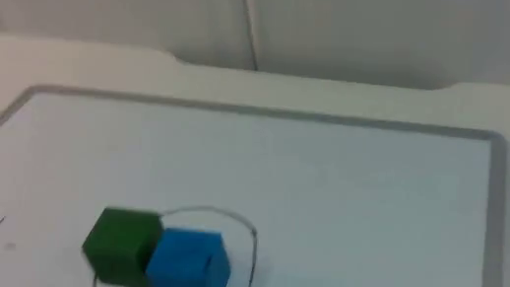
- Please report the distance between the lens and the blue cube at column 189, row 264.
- 47 centimetres
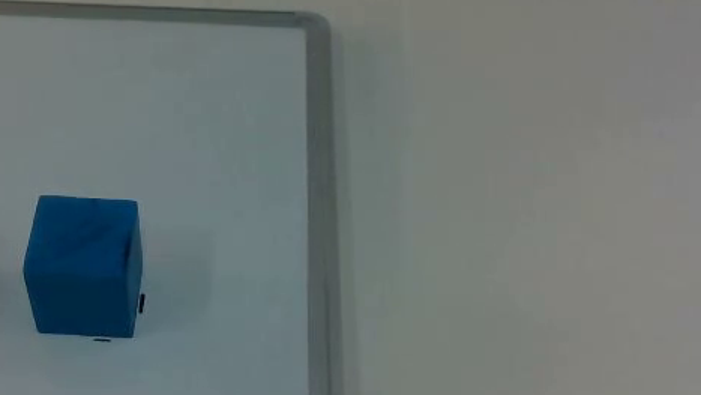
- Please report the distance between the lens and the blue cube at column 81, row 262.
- 43 centimetres
